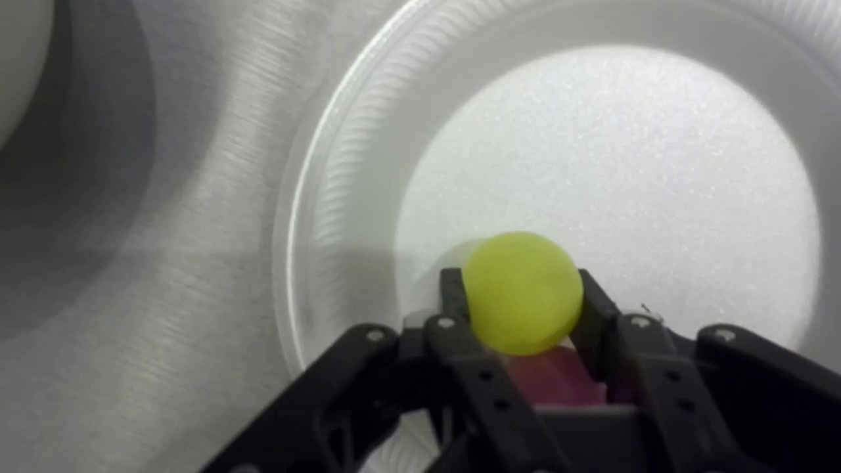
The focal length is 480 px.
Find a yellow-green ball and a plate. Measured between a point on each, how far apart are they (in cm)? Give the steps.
Yellow-green ball: pixel (523, 288), depth ≈ 15.1 cm
Plate: pixel (614, 125), depth ≈ 17.7 cm
Gap in the image plane ≈ 6.9 cm
Depth gap = 17.7 − 15.1 = 2.6 cm
Distance = √(gap in the image plane² + depth gap²) = √(6.9² + 2.6²) = 7.4 cm
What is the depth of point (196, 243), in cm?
18.0
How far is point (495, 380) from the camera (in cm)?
9.6
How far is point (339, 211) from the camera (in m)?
0.160
